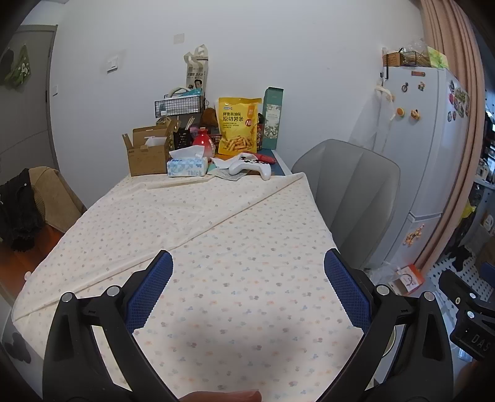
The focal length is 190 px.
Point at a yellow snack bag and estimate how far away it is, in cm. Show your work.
Position in the image: (238, 126)
Edge pixels: (219, 127), (257, 128)
Size in the image = sqrt((257 - 219)^2 + (128 - 127)^2) = 38 px
Actual size: about 18.1 cm
Distance = focal length * actual size / size in the image = 190 * 18.1 / 38 = 90.5 cm
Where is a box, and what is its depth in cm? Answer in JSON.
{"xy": [148, 154], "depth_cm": 63.5}
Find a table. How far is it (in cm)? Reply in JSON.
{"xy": [216, 235], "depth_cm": 40.7}
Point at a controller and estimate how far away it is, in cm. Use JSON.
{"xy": [250, 165], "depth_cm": 67.8}
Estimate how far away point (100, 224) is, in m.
0.391
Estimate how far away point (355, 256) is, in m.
0.569
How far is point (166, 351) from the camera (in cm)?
17.9
